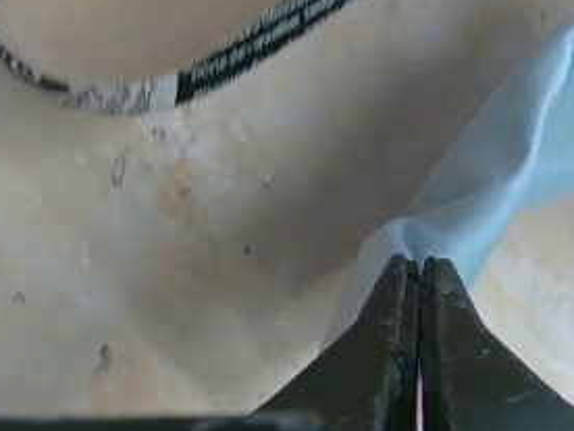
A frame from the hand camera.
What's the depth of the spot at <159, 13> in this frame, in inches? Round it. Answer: about 8 in
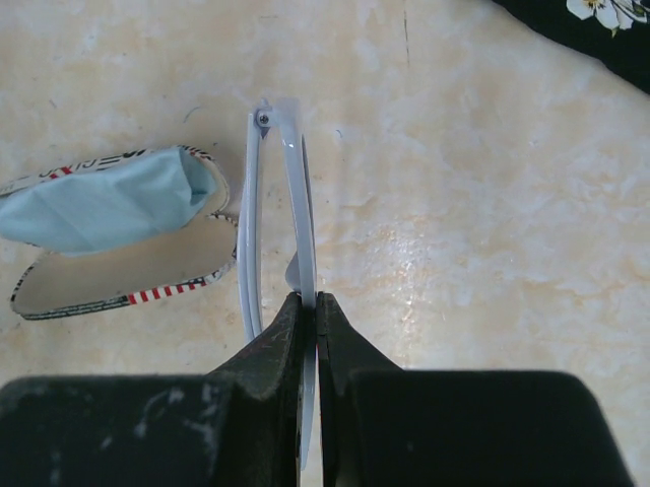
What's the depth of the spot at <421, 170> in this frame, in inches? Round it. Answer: about 11 in
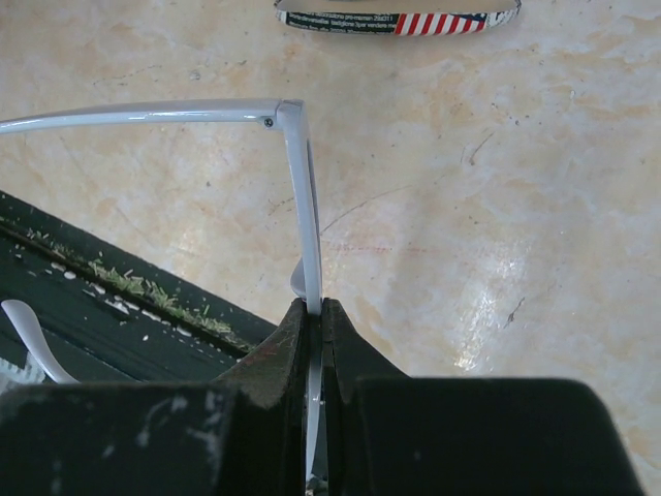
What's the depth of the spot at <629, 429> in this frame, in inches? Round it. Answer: about 11 in
